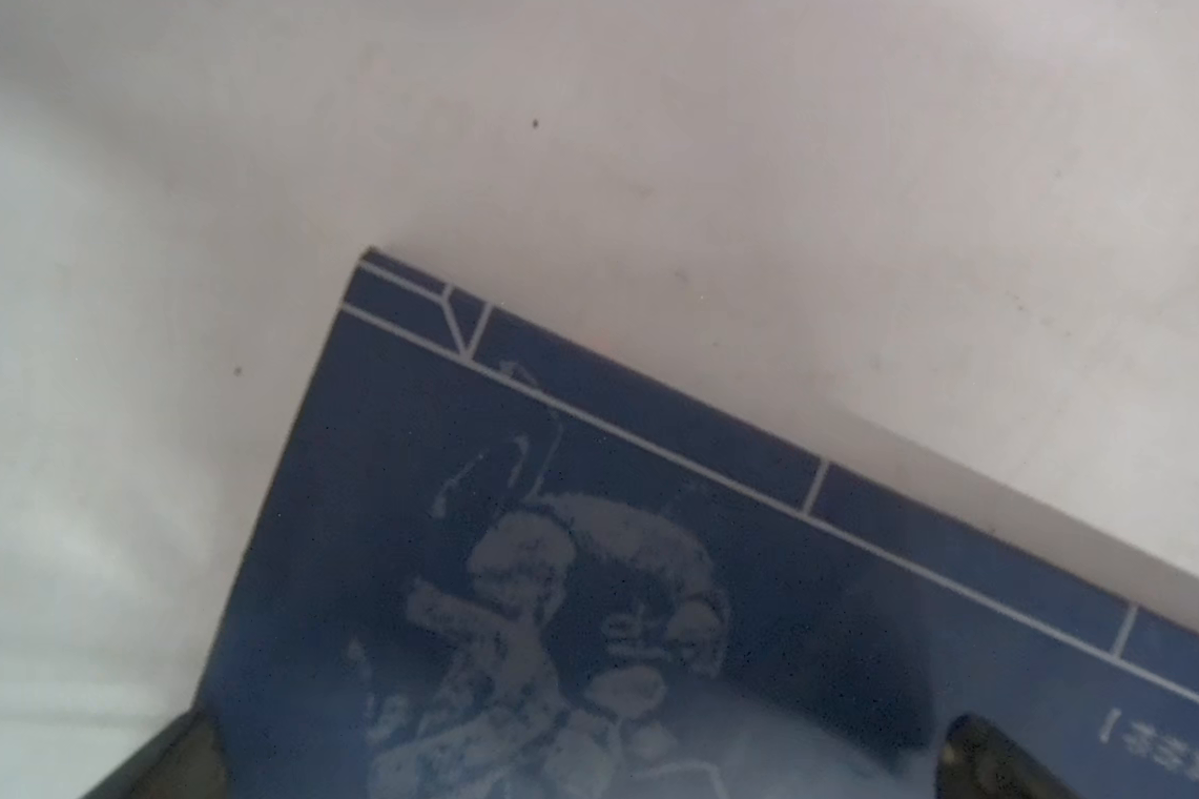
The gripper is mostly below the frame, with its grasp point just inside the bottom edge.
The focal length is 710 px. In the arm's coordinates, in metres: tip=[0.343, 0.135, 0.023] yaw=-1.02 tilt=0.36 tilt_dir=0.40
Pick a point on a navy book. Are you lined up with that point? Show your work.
Navy book: pixel (603, 656)
Spot straight below the gripper: (566, 740)
Gap right in the image ≈ 0.006 m
Gap up in the image ≈ 0.012 m
Image right, in the arm's axes = (cos(yaw), sin(yaw)) = (cos(-1.02), sin(-1.02)) = (0.523, -0.852)
Image up, in the arm's axes = (-sin(yaw), cos(yaw)) = (0.852, 0.523)
Move = gap right × image right + gap up × image up = 0.006 × (0.523, -0.852) + 0.012 × (0.852, 0.523) = (0.013, 0.001) m
Target = tip + move = (0.343, 0.135) + (0.013, 0.001) = (0.356, 0.136) m
Length of the move = √(0.013² + 0.001²) = 0.013 m
Lined up (within 0.02 m)? 0.013 < 0.02, so yes
